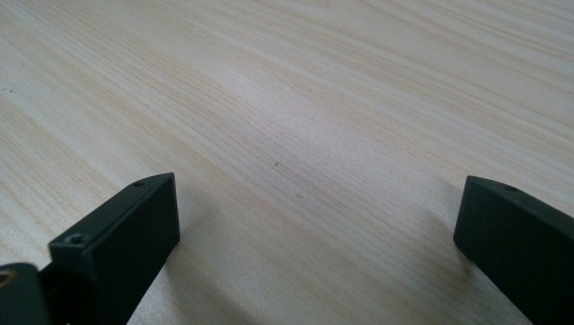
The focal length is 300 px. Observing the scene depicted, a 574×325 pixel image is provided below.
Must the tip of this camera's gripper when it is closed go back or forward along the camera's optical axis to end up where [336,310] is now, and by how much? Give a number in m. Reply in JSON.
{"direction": "back", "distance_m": 0.020}

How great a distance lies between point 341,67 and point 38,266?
0.138 m

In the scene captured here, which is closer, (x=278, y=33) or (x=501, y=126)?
(x=501, y=126)

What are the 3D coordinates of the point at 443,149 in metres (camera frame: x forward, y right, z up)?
(0.116, 0.062, 0.005)

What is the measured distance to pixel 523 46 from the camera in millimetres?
140

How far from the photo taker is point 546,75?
133mm

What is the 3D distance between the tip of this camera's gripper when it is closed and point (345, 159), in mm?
16

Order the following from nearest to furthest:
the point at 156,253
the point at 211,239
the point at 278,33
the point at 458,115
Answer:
the point at 156,253
the point at 211,239
the point at 458,115
the point at 278,33

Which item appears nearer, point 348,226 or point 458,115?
point 348,226

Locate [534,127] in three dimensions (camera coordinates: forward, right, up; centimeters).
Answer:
(12.0, 10.2, 1.4)

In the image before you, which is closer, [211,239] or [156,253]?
[156,253]

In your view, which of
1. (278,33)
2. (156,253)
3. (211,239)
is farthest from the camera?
(278,33)

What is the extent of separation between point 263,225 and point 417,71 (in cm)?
9.8

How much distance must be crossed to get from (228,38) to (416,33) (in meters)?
0.093

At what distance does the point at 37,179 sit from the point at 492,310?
165 mm

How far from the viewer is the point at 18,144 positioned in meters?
0.117

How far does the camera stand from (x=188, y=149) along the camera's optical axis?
0.116 m

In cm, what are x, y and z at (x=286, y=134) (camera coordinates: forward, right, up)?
(11.9, 0.0, 1.1)

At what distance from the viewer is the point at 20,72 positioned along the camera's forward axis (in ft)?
0.437

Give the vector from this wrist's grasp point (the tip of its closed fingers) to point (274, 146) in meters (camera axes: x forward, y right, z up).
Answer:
(0.004, -0.014, 0.013)

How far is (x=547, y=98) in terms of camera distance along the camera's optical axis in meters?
0.127

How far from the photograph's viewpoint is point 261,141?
11.8 cm

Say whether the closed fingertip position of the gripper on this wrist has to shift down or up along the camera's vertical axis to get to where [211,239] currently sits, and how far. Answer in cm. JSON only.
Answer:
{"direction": "down", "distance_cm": 2.0}

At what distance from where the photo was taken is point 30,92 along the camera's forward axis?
0.421ft

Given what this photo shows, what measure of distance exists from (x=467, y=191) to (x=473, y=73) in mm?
80

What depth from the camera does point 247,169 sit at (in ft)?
0.369
